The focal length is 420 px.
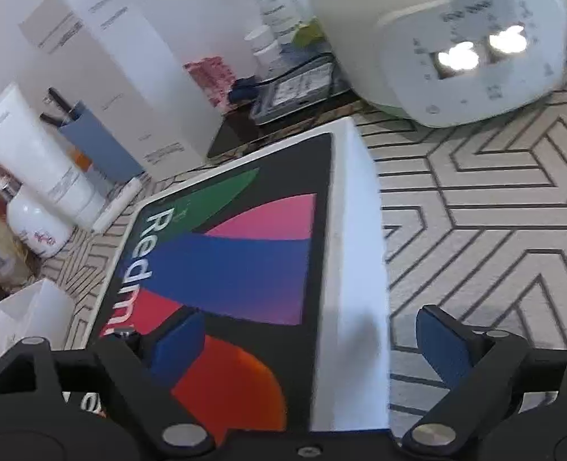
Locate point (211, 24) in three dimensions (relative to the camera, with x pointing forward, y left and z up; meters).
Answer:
(0.399, 0.077, 0.214)

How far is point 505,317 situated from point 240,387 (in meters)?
0.11

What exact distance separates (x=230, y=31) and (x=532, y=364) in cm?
42.0

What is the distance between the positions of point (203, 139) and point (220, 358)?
0.26m

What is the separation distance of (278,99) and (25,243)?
354 mm

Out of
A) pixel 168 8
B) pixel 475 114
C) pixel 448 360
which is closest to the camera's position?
pixel 448 360

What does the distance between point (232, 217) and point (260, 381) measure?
10.2cm

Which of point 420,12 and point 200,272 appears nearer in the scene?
point 420,12

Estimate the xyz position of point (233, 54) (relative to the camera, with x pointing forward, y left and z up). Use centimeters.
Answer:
(42.3, 5.5, 18.8)

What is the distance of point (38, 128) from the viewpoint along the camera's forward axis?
0.38 meters

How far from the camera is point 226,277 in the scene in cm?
20.0

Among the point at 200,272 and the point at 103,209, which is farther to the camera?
the point at 103,209

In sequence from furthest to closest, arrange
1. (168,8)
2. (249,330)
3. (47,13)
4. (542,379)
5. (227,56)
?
(227,56)
(168,8)
(47,13)
(249,330)
(542,379)

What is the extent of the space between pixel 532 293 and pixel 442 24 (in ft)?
0.43

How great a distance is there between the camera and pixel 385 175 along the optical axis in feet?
0.81

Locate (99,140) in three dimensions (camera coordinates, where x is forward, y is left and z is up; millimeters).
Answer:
(425, 202, 96)

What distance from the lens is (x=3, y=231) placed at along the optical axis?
17.14 inches

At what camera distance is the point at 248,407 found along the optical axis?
0.15 metres

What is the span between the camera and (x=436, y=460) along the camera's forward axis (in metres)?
0.05

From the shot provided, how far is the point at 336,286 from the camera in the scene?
160 mm

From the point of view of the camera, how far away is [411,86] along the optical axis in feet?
0.68

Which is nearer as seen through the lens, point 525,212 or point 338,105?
point 525,212

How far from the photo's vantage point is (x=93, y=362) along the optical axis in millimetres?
87
